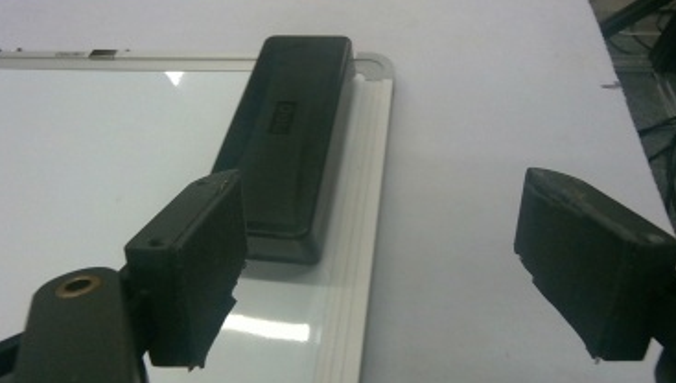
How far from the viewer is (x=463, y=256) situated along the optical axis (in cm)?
18.1

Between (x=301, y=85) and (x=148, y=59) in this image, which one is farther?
(x=148, y=59)

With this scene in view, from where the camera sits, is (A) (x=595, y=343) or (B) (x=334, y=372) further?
(B) (x=334, y=372)

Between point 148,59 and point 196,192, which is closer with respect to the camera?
point 196,192

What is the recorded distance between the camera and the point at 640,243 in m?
0.07

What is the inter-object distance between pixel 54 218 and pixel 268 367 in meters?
0.14

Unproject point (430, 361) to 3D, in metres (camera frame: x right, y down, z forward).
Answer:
(0.037, 0.068, 0.157)

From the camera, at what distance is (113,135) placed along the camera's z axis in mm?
244

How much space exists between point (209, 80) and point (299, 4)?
108mm

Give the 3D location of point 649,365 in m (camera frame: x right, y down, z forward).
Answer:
(0.119, 0.067, 0.146)

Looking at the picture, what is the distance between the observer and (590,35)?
26.2cm

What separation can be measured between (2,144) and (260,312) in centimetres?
20.4

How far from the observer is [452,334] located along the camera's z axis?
0.16 metres

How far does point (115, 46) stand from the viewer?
1.023 feet

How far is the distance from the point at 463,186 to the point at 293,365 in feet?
0.39

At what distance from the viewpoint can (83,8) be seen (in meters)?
0.35

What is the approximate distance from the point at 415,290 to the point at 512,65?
166 millimetres

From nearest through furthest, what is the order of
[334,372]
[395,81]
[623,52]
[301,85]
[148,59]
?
[334,372], [301,85], [395,81], [148,59], [623,52]

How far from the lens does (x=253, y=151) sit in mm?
182

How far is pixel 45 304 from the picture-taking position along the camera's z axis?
0.06 m

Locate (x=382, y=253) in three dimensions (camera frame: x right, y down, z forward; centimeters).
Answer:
(2.1, 2.9, 18.7)

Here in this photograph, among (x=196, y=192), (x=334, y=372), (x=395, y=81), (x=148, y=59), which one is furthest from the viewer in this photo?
(x=148, y=59)

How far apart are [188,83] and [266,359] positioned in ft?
0.61
